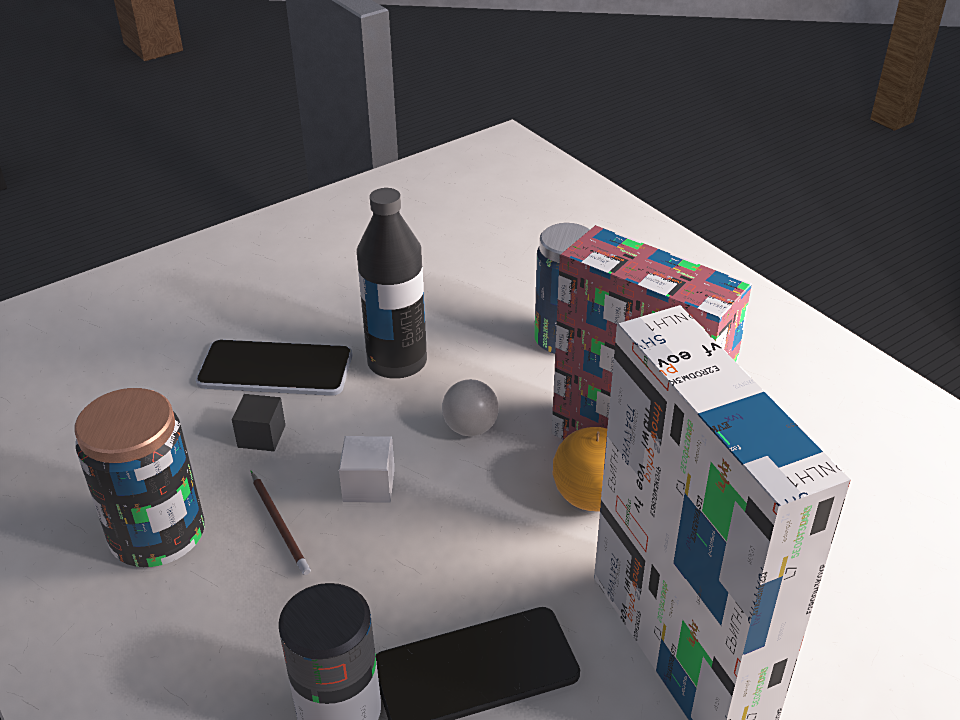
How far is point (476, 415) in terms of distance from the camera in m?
1.067

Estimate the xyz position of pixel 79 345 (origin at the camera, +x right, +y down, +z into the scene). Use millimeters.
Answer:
(-445, -16, 1220)

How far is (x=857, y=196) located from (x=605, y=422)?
7.605 ft

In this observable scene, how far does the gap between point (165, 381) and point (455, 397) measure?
328mm

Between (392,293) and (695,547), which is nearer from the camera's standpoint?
(695,547)

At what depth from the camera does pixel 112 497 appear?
0.914 m

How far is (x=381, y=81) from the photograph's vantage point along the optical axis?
224.1cm

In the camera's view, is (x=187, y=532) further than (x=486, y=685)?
Yes

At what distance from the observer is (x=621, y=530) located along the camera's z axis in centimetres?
87.7

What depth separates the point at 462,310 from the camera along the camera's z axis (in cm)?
126.3

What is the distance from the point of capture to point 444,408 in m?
1.081

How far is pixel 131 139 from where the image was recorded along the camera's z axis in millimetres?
3387

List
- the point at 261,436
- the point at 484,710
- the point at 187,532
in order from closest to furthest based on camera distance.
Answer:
the point at 484,710, the point at 187,532, the point at 261,436

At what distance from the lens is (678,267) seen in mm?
947

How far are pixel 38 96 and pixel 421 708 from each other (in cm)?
330.0

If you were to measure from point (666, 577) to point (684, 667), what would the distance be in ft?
0.245

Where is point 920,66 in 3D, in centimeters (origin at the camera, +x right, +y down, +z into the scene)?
(131.4, -87.6, 327.6)

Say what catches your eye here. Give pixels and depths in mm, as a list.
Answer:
- block (367, 469): 1007 mm
